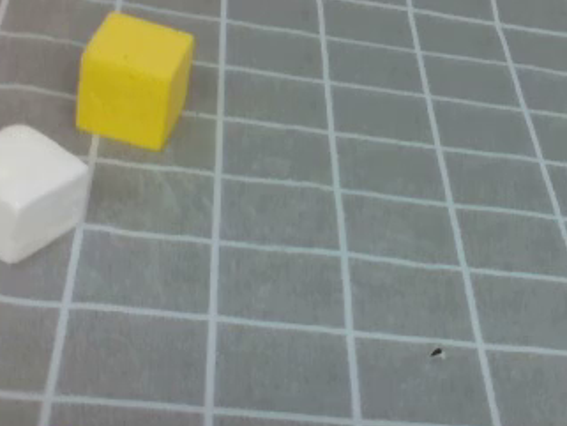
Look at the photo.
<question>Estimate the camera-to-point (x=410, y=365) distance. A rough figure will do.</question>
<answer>~39 cm</answer>
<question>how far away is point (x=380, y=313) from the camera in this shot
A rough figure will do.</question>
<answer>~40 cm</answer>
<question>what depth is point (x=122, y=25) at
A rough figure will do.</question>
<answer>~45 cm</answer>
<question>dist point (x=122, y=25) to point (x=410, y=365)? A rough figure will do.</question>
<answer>~18 cm</answer>
